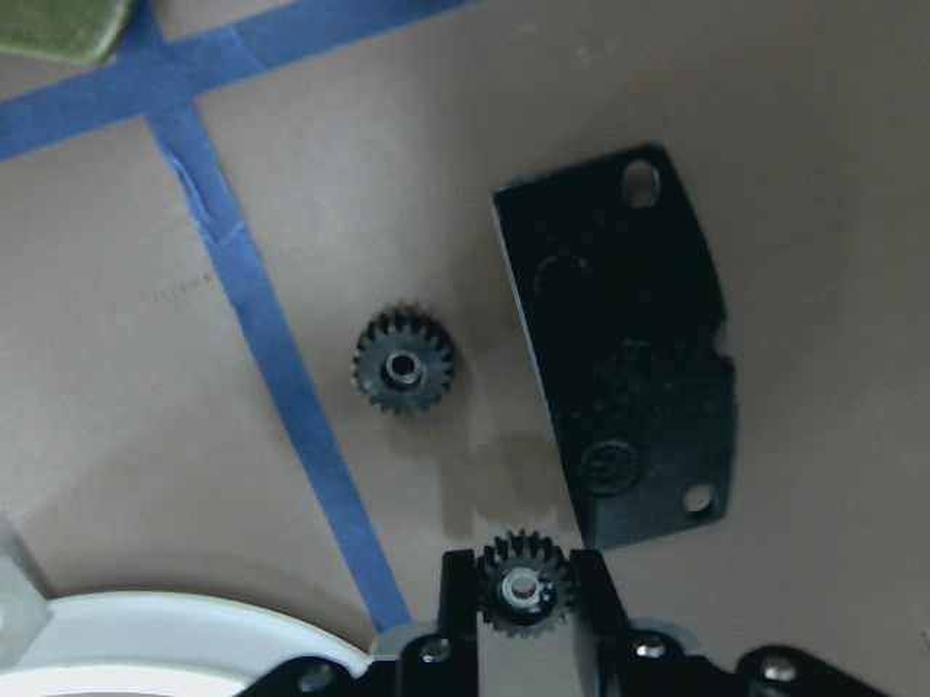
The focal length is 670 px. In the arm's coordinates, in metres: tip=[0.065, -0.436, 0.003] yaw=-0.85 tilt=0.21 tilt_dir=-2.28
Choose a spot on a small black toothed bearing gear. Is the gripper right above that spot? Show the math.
Small black toothed bearing gear: at (401, 363)
Where the gripper would land: (521, 592)
Offset right in the picture ≈ -0.026 m
Offset up in the picture ≈ 0.057 m
Picture right, in the arm's axes = (cos(yaw), sin(yaw)) = (cos(-0.85), sin(-0.85)) = (0.660, -0.751)
Picture up, in the arm's axes = (-sin(yaw), cos(yaw)) = (0.751, 0.660)
Move = offset right * picture right + offset up * picture up = -0.026 * (0.660, -0.751) + 0.057 * (0.751, 0.660) = (0.026, 0.057) m
Goal = tip + move = (0.065, -0.436) + (0.026, 0.057) = (0.091, -0.379) m
Length of the move = sqrt(0.026^2 + 0.057^2) = 0.063 m
Lined up (within 0.02 m)? 0.063 >= 0.02, so no
